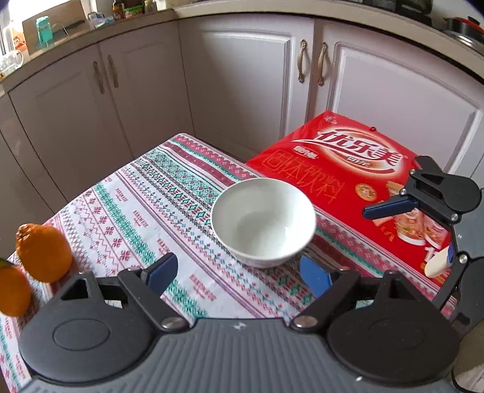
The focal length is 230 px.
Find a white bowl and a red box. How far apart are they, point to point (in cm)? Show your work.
White bowl: at (263, 219), depth ≈ 28.4 cm
Red box: at (347, 167), depth ≈ 37.8 cm
Difference across the image ≈ 18.8 cm
Depth difference = 37.8 − 28.4 = 9.4 cm
Distance = √(difference across the image² + depth difference²) = √(18.8² + 9.4²) = 21.0 cm
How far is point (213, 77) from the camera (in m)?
0.841
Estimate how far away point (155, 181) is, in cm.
35.5
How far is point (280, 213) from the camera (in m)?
0.275
